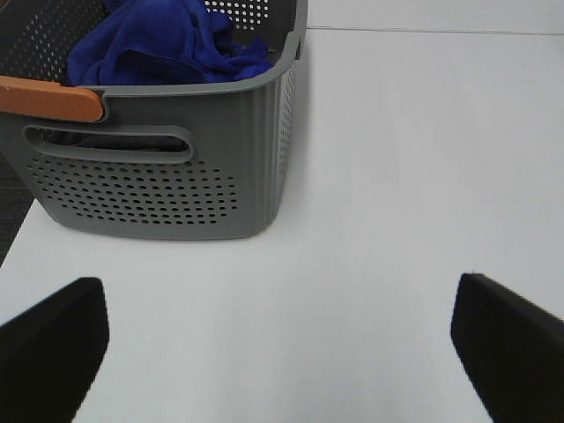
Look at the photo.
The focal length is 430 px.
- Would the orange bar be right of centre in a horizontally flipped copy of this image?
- yes
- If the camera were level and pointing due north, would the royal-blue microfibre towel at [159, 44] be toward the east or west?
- west
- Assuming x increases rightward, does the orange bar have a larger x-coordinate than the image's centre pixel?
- no
